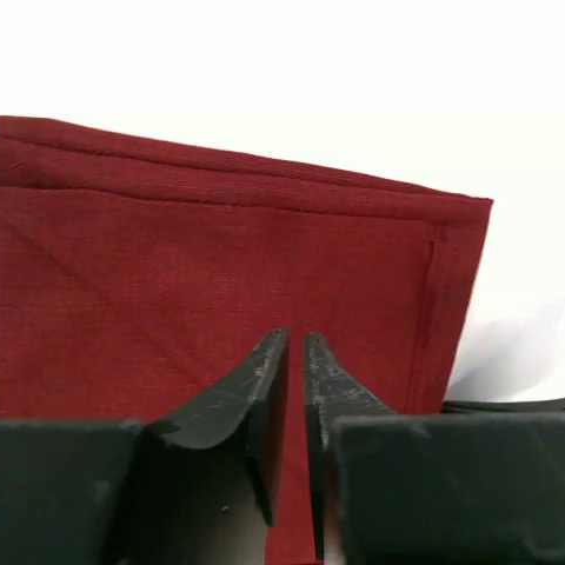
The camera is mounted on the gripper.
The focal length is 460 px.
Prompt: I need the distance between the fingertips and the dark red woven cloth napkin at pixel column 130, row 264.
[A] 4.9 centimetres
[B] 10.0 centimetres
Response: [B] 10.0 centimetres

